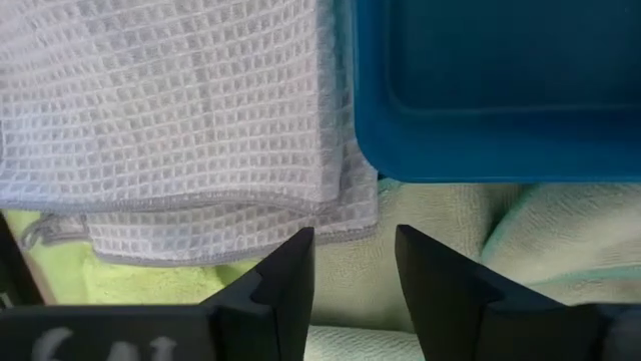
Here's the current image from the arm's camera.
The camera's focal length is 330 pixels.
> Does the extended centerline of the gripper come within 42 mm of the grey towel at (180, 110)?
no
> how far left-right is the lime towel at (150, 281) relative to the hand
In mm, please. Positive means right.
-135
> What's the approach-axis offset to the lime towel at (150, 281) from the fingertips? In mm, please.
97
